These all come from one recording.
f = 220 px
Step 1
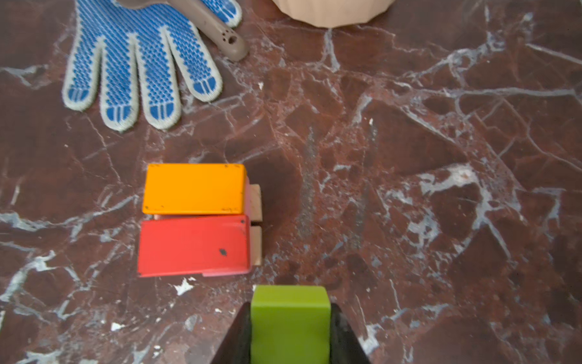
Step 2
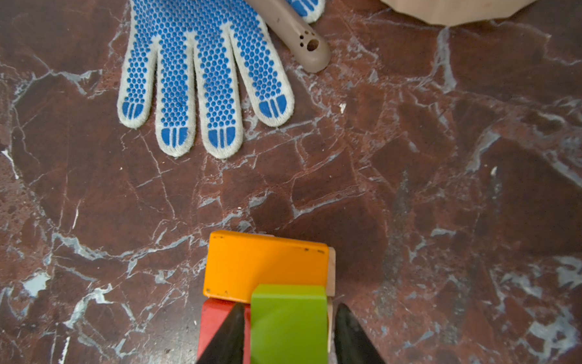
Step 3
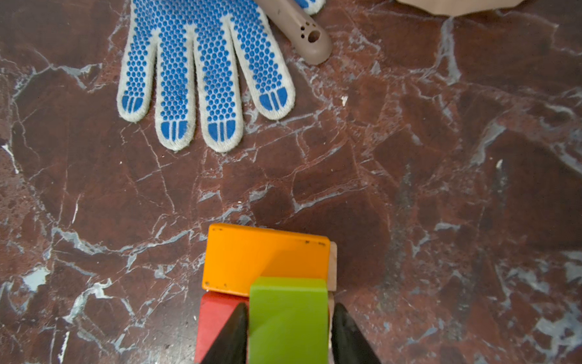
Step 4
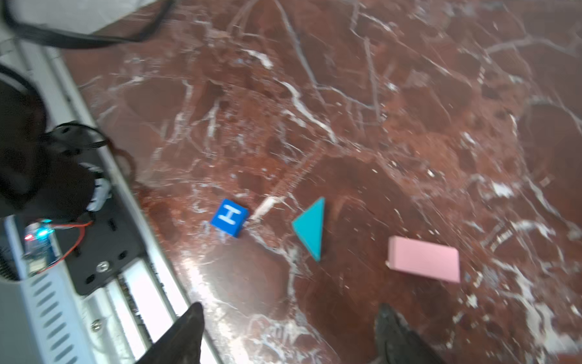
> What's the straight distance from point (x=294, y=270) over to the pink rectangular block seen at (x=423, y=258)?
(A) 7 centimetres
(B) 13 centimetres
(B)
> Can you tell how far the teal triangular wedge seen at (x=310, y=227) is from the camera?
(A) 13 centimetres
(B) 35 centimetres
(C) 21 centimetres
(C)
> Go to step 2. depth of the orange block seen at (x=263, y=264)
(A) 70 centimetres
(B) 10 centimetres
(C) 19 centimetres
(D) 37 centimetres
(B)
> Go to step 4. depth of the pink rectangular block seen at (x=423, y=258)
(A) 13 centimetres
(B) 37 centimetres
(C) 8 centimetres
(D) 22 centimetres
(D)
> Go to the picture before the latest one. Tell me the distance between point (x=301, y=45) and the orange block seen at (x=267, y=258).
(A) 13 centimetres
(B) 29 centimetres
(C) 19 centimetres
(A)
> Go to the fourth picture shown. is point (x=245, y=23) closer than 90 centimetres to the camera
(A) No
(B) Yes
(B)
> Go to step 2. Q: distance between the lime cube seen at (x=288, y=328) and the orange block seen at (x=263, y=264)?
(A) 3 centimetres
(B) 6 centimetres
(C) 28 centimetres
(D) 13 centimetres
(A)
